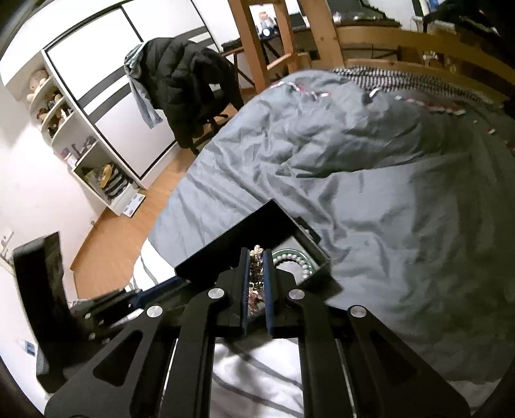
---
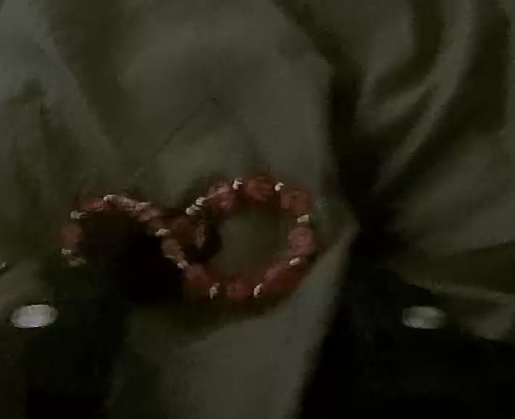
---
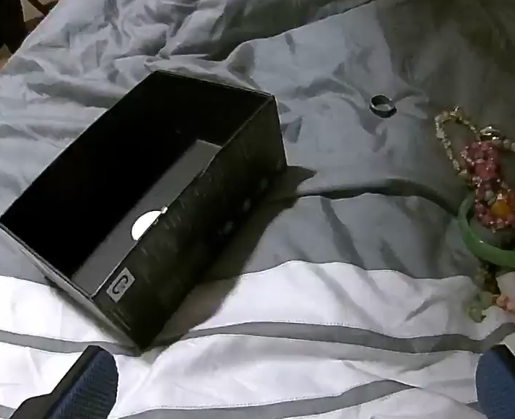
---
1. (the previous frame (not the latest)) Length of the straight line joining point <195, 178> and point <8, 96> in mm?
77 millimeters.
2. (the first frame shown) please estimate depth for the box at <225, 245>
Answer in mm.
273 millimeters.
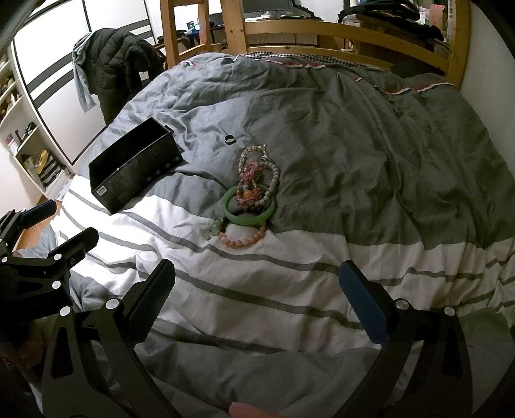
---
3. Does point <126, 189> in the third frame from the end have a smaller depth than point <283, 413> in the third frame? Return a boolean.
True
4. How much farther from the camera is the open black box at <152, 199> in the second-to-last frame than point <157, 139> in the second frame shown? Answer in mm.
220 millimeters.
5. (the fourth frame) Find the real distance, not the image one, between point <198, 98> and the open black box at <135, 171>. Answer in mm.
245 millimeters.
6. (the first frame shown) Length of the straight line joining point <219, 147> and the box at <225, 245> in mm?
242 millimeters.
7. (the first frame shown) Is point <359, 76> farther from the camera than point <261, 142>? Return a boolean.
True
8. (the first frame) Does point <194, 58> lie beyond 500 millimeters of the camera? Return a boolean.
True
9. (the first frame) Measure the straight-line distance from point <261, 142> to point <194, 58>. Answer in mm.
855 millimeters.
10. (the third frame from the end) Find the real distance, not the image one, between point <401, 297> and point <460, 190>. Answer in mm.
32 millimeters.
